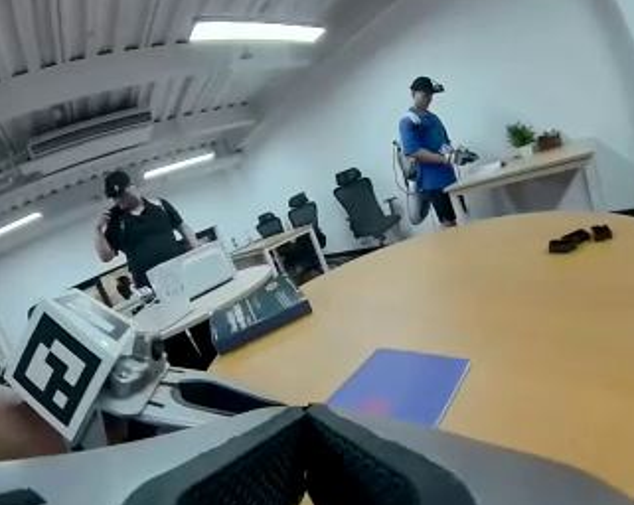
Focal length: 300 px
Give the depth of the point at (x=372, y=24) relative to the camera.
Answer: 2767 millimeters from the camera.
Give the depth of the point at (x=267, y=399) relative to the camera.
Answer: 234 millimeters from the camera.
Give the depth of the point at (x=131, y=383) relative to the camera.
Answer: 163 millimeters from the camera.
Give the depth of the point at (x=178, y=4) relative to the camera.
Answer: 1947 millimeters from the camera.
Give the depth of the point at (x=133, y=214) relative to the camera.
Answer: 1851 millimeters from the camera.
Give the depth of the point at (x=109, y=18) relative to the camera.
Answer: 1706 millimeters from the camera.
